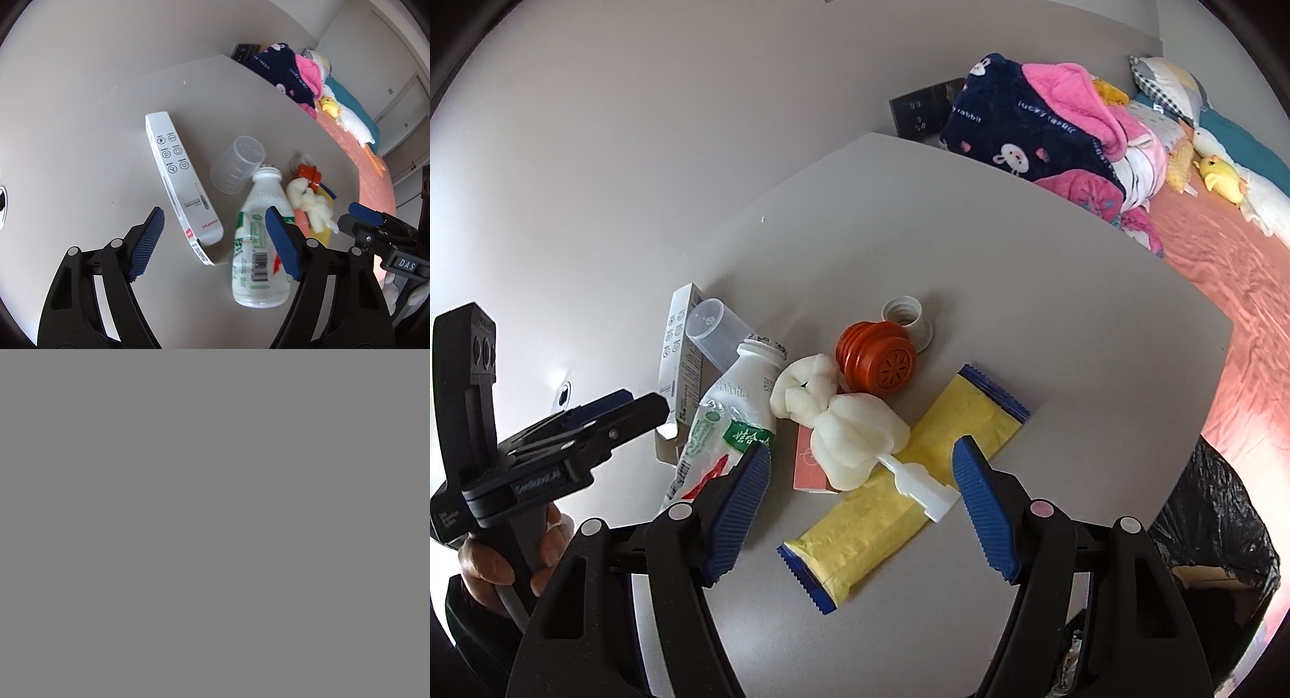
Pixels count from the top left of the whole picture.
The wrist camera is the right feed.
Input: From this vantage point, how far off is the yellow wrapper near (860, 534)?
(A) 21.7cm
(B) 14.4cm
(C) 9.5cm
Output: (B) 14.4cm
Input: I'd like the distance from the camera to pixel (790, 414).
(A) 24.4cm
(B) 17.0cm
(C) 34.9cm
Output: (B) 17.0cm
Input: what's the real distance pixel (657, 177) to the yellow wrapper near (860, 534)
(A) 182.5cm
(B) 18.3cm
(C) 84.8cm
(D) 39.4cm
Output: (D) 39.4cm
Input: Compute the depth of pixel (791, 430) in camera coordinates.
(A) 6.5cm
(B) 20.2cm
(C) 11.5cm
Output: (B) 20.2cm
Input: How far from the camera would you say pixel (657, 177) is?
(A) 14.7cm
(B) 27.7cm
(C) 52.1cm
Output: (B) 27.7cm
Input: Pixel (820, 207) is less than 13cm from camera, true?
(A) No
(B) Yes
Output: (A) No
